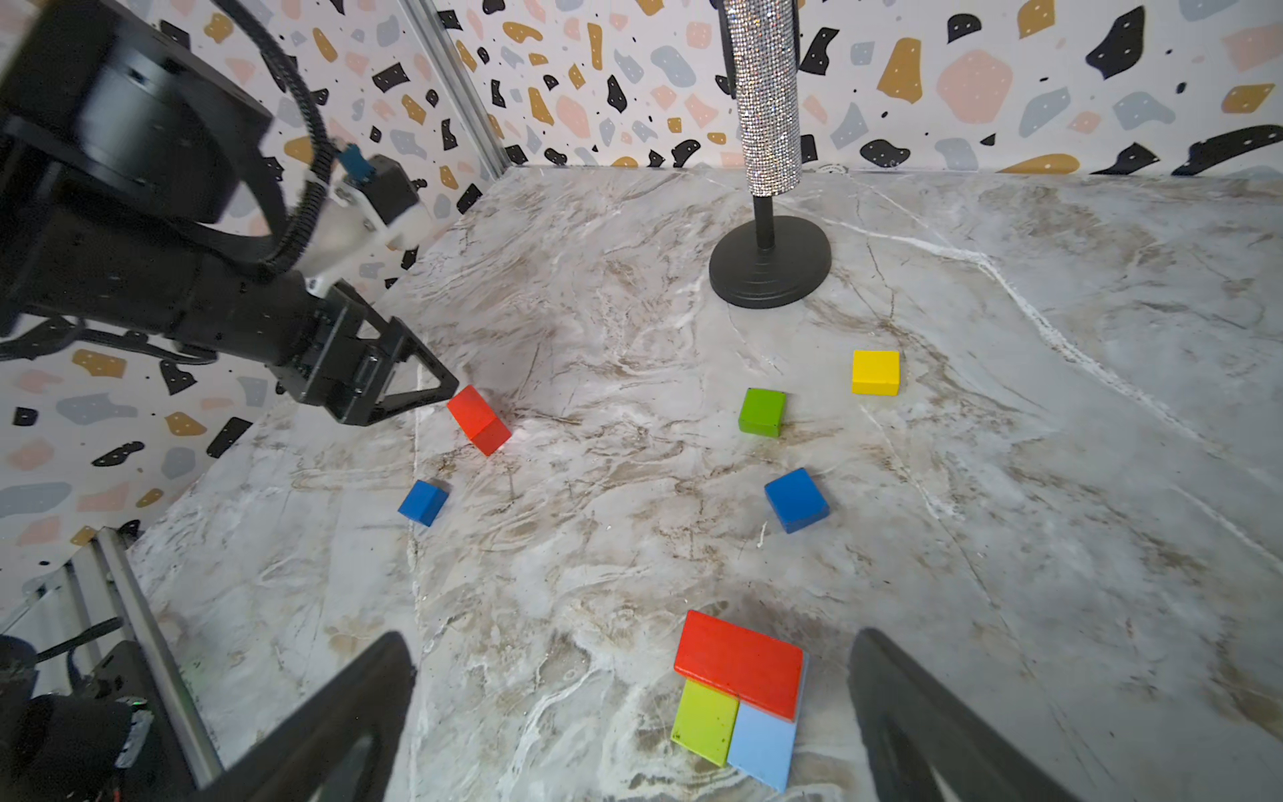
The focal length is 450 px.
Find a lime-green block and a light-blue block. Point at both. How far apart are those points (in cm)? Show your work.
Lime-green block: pixel (705, 720), depth ≈ 24.0 cm
Light-blue block: pixel (763, 746), depth ≈ 22.7 cm
Difference in the image plane ≈ 2.8 cm
Depth difference = 24.0 - 22.7 = 1.3 cm
Straight-line distance = √(difference in the image plane² + depth difference²) = √(2.8² + 1.3²) = 3.1 cm
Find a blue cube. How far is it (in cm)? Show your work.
Pixel: (798, 500)
Opposite edges: (775, 511), (819, 489)
Span in pixels = √((819 - 775)² + (511 - 489)²) = 49 px
True span ≈ 3.1 cm
Depth = focal length × true span / span in pixels = 450 × 3.1 / 49 = 28.5 cm
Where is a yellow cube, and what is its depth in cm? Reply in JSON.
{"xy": [876, 372], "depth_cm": 32.6}
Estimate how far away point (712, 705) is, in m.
0.243
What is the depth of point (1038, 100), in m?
0.402
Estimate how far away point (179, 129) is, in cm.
19.4
